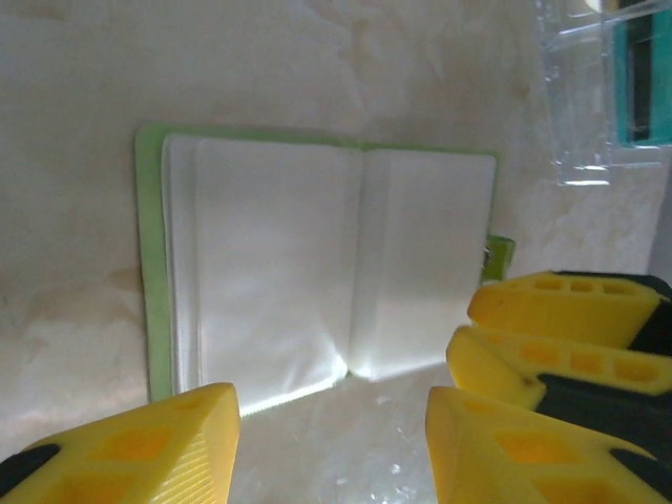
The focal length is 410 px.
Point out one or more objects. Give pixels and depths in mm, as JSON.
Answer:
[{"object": "teal card", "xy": [635, 83], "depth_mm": 254}, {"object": "green strap", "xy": [499, 256], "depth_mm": 198}, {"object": "wallet", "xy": [315, 263], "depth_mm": 158}]

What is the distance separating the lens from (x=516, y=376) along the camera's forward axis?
116 millimetres

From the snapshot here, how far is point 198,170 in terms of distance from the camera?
0.414 ft

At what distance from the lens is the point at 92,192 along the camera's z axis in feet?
0.359

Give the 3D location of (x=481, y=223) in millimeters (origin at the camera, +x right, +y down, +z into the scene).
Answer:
(70, -15, 189)

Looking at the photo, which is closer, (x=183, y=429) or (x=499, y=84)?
(x=183, y=429)

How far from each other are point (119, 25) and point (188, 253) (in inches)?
2.53

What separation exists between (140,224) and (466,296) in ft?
0.472

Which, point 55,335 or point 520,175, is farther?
point 520,175

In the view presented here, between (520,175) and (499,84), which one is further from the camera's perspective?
(520,175)

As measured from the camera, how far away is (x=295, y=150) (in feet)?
0.481

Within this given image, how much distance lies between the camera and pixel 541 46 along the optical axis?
0.240 m

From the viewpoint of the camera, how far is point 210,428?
0.074m

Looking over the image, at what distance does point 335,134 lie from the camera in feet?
0.518

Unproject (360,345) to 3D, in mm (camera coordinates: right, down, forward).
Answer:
(13, 38, 172)

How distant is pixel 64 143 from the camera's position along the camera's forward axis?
4.06 inches

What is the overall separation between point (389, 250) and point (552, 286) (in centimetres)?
6.9

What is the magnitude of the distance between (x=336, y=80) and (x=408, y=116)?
43 mm
